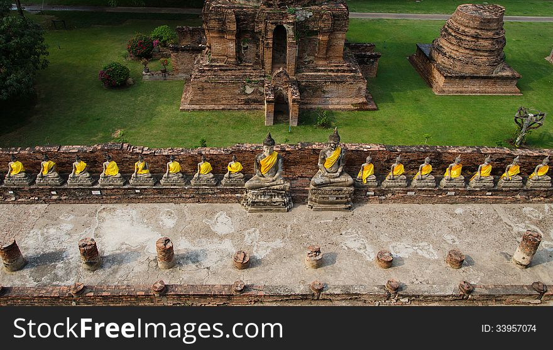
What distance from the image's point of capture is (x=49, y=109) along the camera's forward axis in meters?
21.0

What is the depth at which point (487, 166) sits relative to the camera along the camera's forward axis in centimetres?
1385

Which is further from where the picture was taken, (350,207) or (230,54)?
(230,54)

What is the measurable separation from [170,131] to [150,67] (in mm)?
7331

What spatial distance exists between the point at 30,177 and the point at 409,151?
39.7 feet

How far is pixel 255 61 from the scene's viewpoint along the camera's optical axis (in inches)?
830

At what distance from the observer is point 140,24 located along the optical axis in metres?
31.3

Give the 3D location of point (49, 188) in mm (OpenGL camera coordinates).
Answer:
(-7078, -411, -13609)

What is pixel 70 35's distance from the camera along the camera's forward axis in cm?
2894

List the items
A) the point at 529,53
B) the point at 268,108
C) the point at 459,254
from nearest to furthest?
the point at 459,254 → the point at 268,108 → the point at 529,53

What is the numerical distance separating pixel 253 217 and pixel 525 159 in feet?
29.5

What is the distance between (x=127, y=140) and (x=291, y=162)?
845 cm

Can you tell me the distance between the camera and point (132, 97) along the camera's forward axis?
22250 mm

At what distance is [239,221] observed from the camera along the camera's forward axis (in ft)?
44.3

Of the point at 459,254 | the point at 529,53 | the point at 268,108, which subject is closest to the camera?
the point at 459,254

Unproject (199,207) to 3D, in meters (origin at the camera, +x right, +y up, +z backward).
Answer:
(-2.47, -1.03, -14.01)

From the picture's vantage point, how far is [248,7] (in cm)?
1984

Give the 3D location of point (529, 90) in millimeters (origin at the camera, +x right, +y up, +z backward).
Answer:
(14060, 4716, -24281)

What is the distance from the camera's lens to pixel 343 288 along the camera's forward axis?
1088cm

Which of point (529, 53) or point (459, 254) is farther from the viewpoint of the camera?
point (529, 53)

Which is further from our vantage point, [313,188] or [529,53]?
[529,53]

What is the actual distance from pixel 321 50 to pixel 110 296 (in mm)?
14704

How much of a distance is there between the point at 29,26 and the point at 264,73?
1059 centimetres
